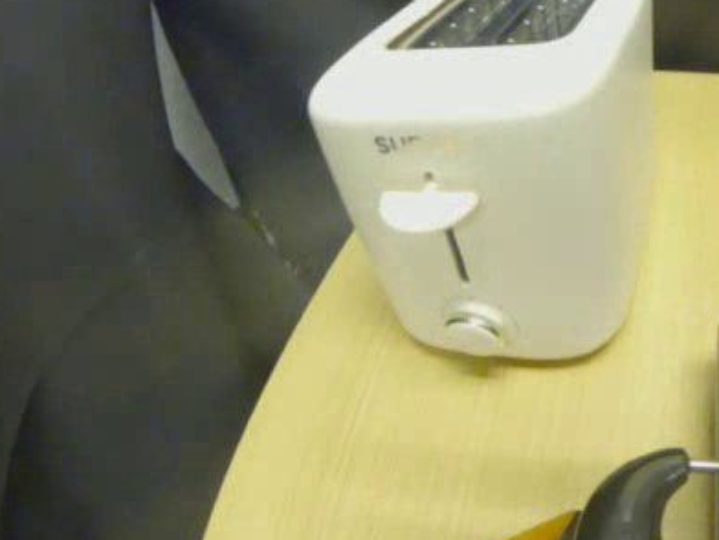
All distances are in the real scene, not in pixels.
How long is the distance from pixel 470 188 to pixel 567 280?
69 mm

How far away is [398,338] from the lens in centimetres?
34.7

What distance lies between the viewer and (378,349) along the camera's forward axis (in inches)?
13.62

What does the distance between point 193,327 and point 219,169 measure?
245 mm

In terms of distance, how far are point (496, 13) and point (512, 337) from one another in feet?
0.608

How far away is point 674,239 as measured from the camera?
1.076ft

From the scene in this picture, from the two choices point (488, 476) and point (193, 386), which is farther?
point (193, 386)

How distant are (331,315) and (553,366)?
0.491 feet

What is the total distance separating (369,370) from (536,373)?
0.319 feet

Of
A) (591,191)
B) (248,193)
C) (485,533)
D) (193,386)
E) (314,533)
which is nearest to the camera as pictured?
(591,191)

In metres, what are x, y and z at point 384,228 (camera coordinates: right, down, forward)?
(0.010, -0.019, 0.252)

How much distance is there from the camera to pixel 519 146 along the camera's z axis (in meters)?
0.194

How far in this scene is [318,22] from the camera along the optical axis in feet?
1.986

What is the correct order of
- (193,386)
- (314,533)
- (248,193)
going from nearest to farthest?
1. (314,533)
2. (193,386)
3. (248,193)

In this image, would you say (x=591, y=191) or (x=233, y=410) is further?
(x=233, y=410)

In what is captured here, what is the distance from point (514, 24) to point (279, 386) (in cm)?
25.9

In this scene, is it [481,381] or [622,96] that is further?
[481,381]

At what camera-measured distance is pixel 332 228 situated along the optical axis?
2.724 ft

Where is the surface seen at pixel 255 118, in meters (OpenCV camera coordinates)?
(-0.152, -0.210, 0.746)

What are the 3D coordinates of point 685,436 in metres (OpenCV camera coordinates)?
(0.147, 0.093, 0.236)

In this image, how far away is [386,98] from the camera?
0.207 metres

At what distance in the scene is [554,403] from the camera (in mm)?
279

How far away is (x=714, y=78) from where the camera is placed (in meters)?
0.452
